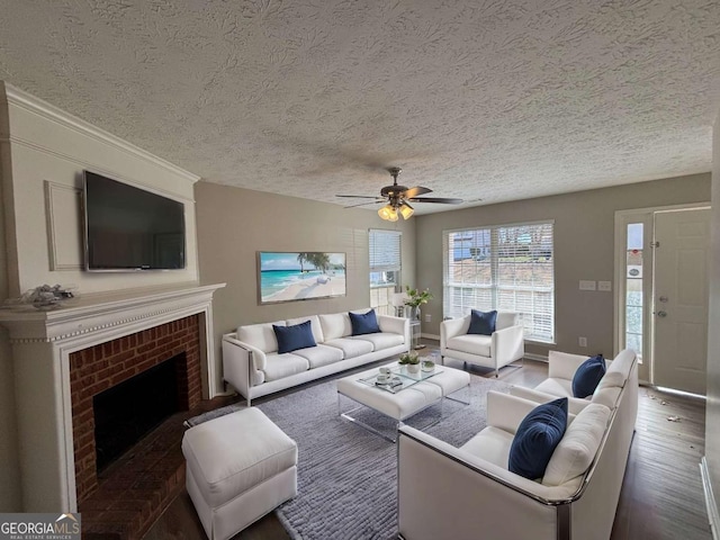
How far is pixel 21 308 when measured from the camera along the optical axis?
163 cm

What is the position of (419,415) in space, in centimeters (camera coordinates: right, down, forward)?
(60, 148, 318)

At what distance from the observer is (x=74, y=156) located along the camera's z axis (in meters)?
2.04

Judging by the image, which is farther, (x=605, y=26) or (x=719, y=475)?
(x=719, y=475)

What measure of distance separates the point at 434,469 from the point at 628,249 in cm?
423

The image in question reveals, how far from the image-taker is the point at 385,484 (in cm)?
221

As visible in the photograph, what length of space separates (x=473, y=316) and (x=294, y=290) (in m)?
2.77

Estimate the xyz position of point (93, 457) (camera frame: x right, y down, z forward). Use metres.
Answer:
(-1.73, 1.22, 2.04)

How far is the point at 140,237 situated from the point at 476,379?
401 centimetres

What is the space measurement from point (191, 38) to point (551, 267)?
5.13 m

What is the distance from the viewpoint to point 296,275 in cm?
464

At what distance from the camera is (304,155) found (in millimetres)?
2773

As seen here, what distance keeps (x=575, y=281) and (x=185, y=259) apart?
5.08 metres

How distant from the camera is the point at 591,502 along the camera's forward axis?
130 cm

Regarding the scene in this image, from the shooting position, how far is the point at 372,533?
1805mm

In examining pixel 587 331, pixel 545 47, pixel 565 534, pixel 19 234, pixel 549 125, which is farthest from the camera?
pixel 587 331

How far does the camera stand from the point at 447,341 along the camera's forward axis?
4.62 metres

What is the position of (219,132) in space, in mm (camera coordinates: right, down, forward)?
(-1005, -988, 2248)

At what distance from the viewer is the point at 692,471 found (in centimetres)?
230

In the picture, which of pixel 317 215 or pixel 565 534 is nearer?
pixel 565 534

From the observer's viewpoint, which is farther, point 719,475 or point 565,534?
point 719,475

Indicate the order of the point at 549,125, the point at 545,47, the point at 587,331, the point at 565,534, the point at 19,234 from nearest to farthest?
the point at 565,534
the point at 545,47
the point at 19,234
the point at 549,125
the point at 587,331

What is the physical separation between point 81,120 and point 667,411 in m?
5.64
